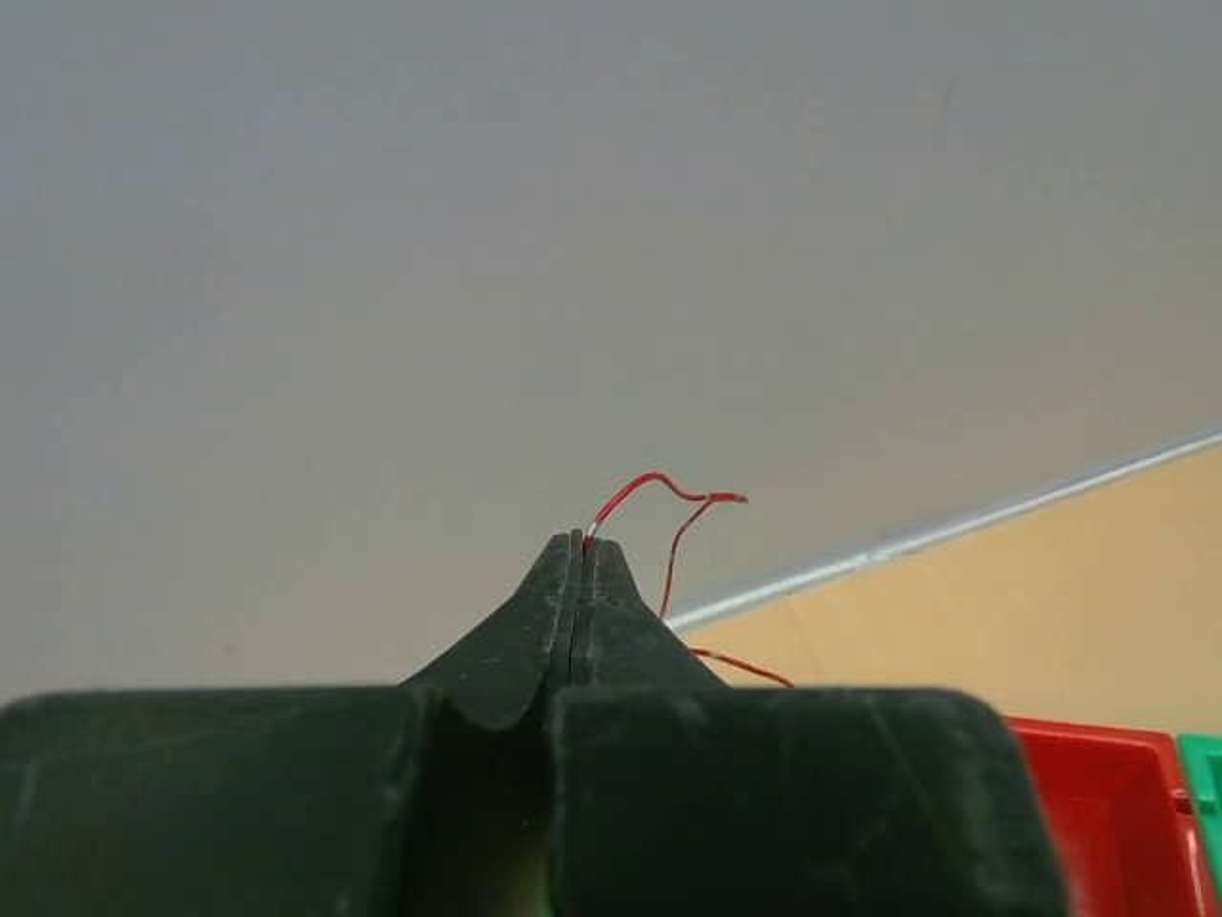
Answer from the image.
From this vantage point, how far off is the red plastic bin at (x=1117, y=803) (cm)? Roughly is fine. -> 38
